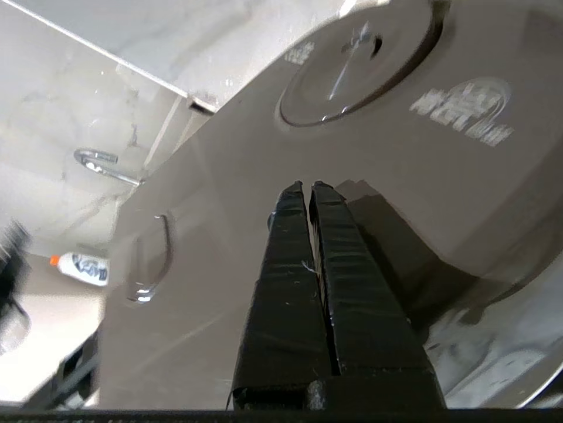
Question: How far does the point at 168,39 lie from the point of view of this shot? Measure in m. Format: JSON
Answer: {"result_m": 0.634}

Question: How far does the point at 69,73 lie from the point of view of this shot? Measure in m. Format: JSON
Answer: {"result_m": 1.061}

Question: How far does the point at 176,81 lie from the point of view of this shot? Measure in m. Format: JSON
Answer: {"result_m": 0.671}

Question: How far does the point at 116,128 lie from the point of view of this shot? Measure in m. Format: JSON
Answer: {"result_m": 1.179}

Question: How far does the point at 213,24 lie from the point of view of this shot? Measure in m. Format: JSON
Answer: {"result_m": 0.642}

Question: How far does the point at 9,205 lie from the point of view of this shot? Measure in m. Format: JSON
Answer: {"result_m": 1.193}

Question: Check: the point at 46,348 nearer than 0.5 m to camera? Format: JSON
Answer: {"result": false}

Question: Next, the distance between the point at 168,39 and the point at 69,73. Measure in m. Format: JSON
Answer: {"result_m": 0.601}

